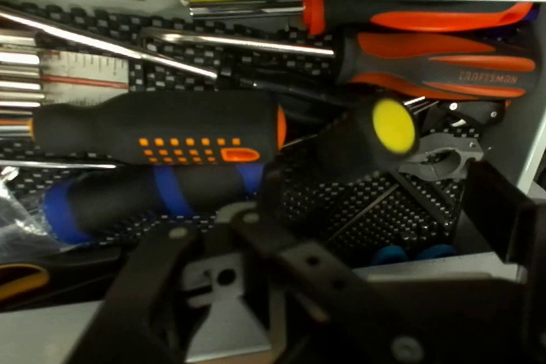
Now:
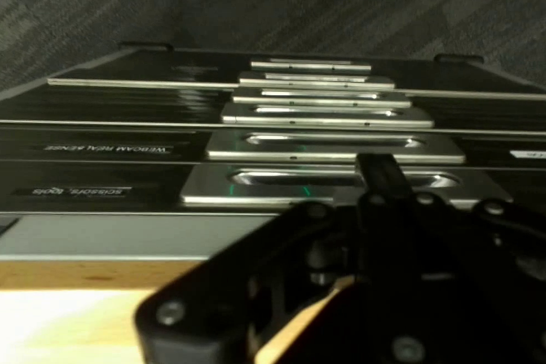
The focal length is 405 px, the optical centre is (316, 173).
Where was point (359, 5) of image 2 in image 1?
out of view
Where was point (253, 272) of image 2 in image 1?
on the gripper
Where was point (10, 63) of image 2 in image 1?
out of view
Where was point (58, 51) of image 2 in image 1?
out of view
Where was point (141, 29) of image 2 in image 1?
out of view
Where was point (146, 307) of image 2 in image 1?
on the gripper
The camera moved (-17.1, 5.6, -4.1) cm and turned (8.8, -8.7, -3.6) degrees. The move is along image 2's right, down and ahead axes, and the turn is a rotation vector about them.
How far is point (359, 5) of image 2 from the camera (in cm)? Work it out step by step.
Same point in image 1: out of view, so can't triangulate
Estimated depth ≈ 97.4 cm
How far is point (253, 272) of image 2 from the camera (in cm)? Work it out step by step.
Same point in image 1: it moves with the camera, so can't triangulate
Estimated depth ≈ 9.5 cm
